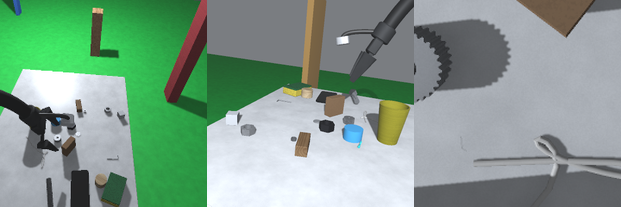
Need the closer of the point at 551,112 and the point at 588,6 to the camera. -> the point at 588,6
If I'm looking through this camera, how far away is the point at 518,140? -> 9.5 inches
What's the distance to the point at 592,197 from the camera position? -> 9.7 inches
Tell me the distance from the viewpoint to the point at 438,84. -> 8.6 inches
